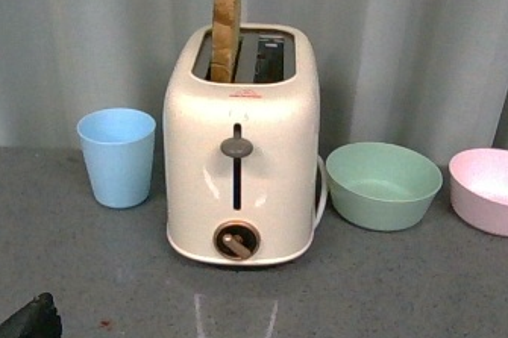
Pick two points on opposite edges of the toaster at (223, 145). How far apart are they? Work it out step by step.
Physical size ≈ 12.4 cm
Edges: (164, 148), (317, 142)
Size in the image = √((317 - 164)² + (148 - 142)²) = 153 px
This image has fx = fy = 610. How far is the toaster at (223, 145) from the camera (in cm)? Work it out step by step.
Depth = focal length · physical size / size in the image = 610 · 12.4 / 153 = 49.4 cm
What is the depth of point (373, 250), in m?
0.58
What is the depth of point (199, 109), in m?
0.46
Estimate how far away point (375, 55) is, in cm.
65.5
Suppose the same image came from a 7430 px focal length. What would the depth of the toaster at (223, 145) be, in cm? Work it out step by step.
Depth = focal length · physical size / size in the image = 7430 · 12.4 / 153 = 602.2 cm
